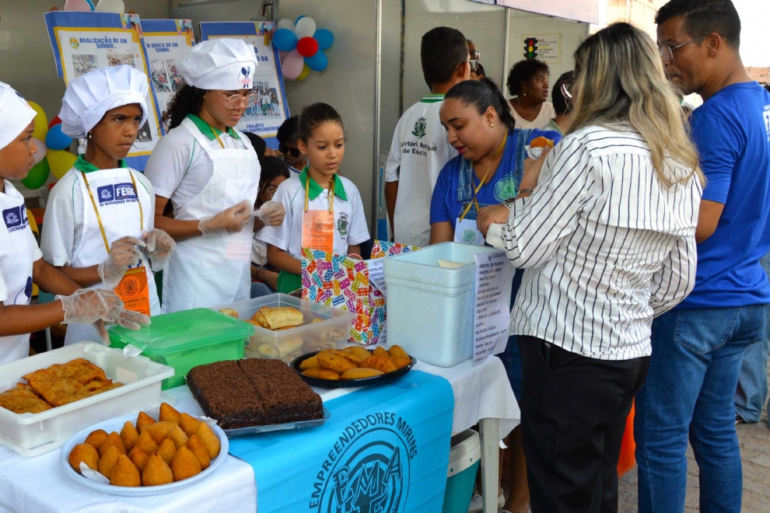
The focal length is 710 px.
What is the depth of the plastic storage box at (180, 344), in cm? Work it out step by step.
Opposite edges: (114, 347), (237, 319)
Physical size ~ 34.5 cm
Apparent size = sqrt((237 - 114)**2 + (347 - 319)**2) = 126 px
Depth = focal length * physical size / apparent size = 710 * 34.5 / 126 = 194.4 cm
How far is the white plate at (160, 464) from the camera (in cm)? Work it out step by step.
Opposite edges: (70, 476), (221, 430)
Physical size ~ 31.8 cm
Apparent size = sqrt((221 - 70)**2 + (476 - 430)**2) = 158 px
Depth = focal length * physical size / apparent size = 710 * 31.8 / 158 = 142.9 cm
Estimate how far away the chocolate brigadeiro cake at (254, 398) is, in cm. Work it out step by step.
Opposite edges: (197, 402), (313, 390)
Physical size ~ 27.6 cm
Apparent size = sqrt((313 - 197)**2 + (402 - 390)**2) = 117 px
Depth = focal length * physical size / apparent size = 710 * 27.6 / 117 = 167.5 cm
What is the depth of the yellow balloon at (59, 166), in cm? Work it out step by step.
Opposite edges: (45, 157), (77, 157)
Physical size ~ 22.6 cm
Apparent size = 77 - 45 = 32 px
Depth = focal length * physical size / apparent size = 710 * 22.6 / 32 = 501.4 cm
